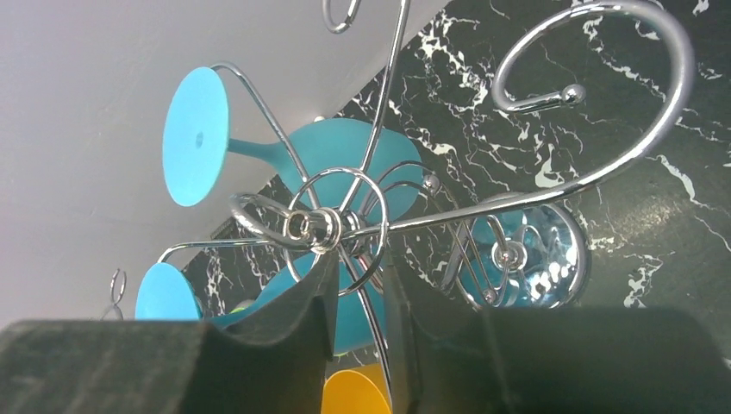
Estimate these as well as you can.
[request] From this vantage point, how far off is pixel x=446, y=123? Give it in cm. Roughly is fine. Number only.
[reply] 50
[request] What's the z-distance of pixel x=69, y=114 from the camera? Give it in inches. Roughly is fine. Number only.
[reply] 17
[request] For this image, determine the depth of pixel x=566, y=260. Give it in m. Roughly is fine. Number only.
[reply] 0.38
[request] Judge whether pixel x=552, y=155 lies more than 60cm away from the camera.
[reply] no
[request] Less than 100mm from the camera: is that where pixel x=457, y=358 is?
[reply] yes
